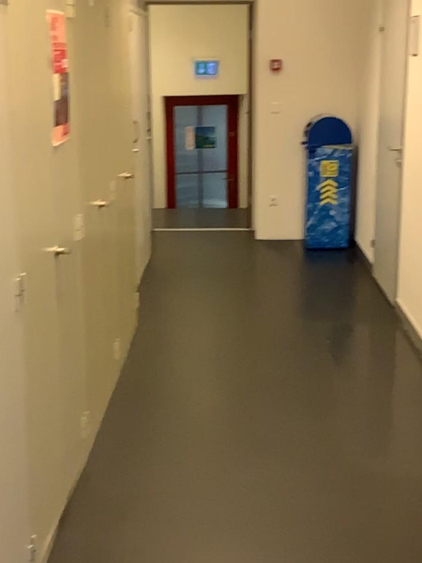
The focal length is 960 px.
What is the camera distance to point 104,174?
14.6 feet

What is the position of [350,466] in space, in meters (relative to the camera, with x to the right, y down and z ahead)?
(0.55, 0.73, 3.76)

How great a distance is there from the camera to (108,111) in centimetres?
461

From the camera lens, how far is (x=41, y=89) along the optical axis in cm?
299

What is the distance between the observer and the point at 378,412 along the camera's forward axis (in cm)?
431

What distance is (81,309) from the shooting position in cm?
384

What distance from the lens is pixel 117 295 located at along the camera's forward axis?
197 inches

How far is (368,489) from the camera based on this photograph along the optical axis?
3564 mm

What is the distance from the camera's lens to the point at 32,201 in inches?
113

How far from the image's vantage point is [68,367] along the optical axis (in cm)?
352

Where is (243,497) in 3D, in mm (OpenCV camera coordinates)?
(119, 795, 3508)

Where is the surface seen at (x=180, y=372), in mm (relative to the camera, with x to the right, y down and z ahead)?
(-156, 464, 4890)
